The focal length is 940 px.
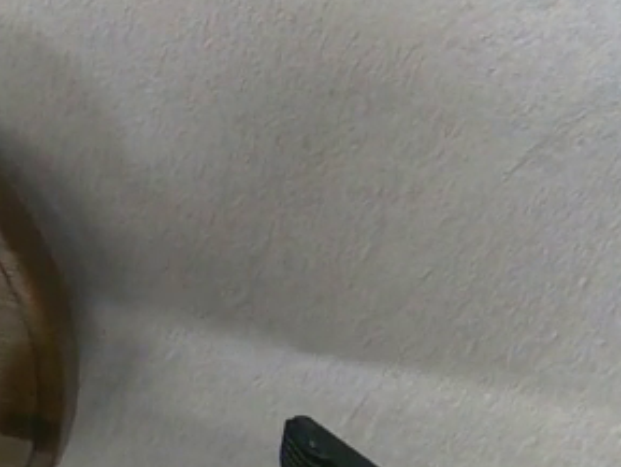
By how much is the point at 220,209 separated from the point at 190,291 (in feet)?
0.056

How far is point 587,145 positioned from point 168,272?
7.4 cm

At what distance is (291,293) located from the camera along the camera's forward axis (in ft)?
0.557

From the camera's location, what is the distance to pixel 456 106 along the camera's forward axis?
15.6 cm

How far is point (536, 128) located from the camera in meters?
0.157

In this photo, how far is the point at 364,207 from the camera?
0.163 metres

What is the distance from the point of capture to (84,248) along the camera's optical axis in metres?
0.169

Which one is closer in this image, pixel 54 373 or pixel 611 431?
pixel 54 373

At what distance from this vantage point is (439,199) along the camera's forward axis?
162mm

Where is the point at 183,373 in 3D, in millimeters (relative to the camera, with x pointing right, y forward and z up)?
(-24, 177, -27)

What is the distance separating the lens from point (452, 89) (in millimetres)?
155

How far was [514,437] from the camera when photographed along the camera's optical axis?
0.581ft

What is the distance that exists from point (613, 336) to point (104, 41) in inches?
3.92

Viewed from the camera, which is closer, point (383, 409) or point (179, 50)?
point (179, 50)

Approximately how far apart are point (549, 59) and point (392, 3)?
0.026 m

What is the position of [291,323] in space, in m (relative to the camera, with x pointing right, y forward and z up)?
(-0.004, 0.172, -0.016)

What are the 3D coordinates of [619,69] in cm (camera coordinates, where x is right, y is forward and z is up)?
(4.7, 15.3, 2.5)

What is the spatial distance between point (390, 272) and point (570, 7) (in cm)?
5.2

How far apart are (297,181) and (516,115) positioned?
0.037m

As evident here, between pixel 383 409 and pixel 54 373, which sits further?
pixel 383 409

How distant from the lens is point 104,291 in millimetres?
172
